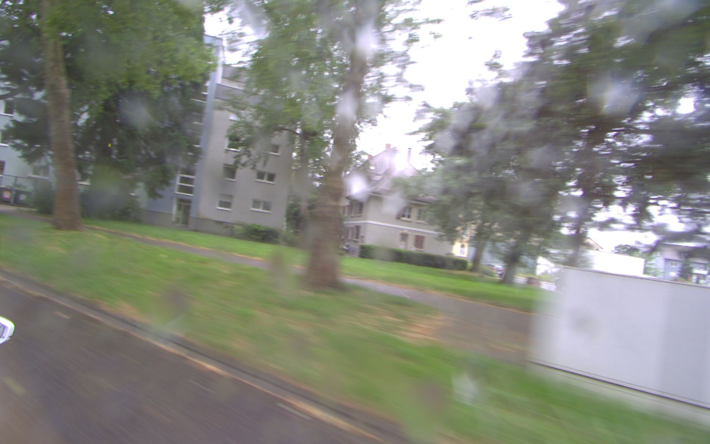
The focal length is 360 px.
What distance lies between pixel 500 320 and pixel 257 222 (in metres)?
30.4

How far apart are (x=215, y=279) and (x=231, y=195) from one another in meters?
29.4

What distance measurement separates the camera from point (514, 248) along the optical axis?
2314 cm

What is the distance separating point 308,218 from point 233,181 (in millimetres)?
9862

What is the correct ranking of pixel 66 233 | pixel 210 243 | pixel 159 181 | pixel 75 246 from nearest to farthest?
pixel 75 246 < pixel 66 233 < pixel 210 243 < pixel 159 181

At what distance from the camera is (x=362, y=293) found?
780cm

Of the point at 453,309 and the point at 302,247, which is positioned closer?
the point at 453,309

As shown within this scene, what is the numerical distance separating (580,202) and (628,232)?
2.31 meters

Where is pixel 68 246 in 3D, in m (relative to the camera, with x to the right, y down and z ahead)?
(-7.29, 0.36, 9.22)

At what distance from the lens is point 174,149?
24002mm

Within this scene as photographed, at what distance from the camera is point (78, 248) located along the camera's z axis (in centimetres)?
949

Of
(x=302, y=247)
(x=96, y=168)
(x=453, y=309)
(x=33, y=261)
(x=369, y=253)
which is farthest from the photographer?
(x=369, y=253)

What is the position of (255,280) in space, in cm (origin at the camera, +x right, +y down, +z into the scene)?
(-214, 98, 770)

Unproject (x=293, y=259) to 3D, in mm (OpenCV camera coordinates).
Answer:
(-2554, 1073, 14779)

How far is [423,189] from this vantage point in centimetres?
2174

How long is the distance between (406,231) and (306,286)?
33.4m

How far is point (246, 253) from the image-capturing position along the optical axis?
14.9 metres

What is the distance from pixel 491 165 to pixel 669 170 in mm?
4957

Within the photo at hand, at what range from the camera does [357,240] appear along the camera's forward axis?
42.2 meters

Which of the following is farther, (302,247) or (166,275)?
(302,247)

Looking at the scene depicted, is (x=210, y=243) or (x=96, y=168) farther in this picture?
(x=96, y=168)

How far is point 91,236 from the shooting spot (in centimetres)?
1193

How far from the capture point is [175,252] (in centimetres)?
1133
